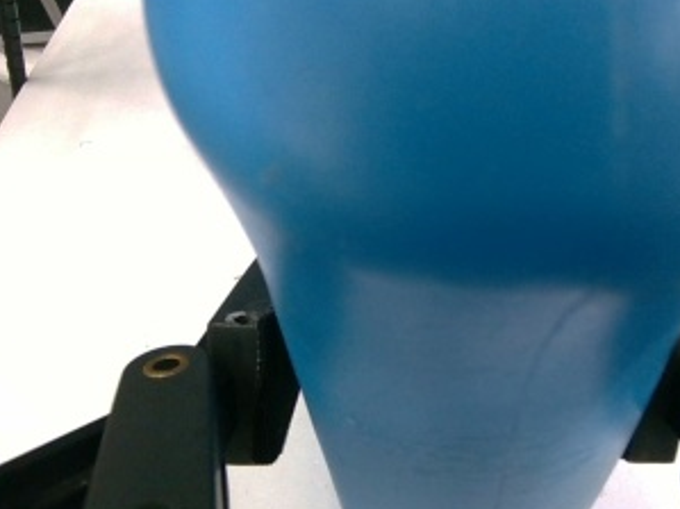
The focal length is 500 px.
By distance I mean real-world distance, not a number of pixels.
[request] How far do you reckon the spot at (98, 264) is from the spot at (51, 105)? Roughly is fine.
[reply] 0.17 metres or so.
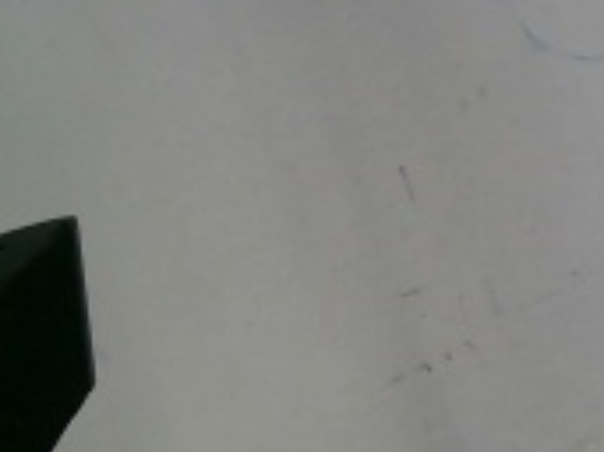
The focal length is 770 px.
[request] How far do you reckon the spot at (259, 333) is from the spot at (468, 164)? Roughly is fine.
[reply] 0.10 metres or so.
